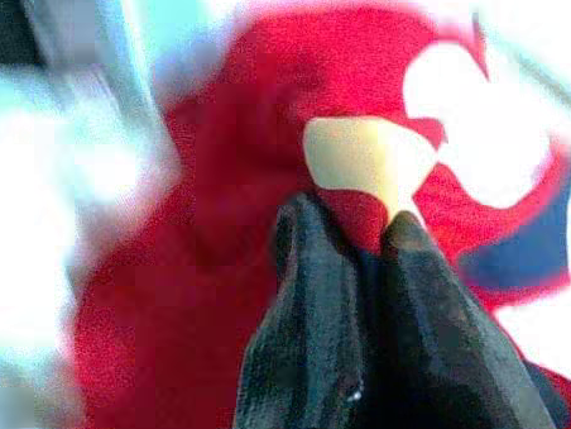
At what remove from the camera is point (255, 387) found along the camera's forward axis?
0.06 metres

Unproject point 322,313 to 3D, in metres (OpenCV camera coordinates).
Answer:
(0.005, 0.012, 0.062)

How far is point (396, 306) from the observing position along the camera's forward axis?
0.06m

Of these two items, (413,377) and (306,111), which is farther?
(306,111)

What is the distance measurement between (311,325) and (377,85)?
64mm

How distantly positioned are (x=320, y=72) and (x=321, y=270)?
5.4 cm

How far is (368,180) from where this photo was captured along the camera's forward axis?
0.08m

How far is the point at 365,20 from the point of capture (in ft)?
0.37

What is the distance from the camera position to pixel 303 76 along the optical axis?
0.11m

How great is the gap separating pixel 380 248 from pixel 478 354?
0.069 ft

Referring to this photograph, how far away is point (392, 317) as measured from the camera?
0.212 feet

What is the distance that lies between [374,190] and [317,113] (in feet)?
0.09

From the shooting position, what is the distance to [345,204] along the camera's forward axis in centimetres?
8.0

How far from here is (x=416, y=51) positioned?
11.5 cm

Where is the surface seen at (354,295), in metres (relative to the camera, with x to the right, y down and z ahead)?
(0.009, 0.010, 0.065)

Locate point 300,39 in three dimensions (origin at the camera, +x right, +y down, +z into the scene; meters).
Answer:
(0.003, -0.039, 0.112)

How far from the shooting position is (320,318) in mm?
61
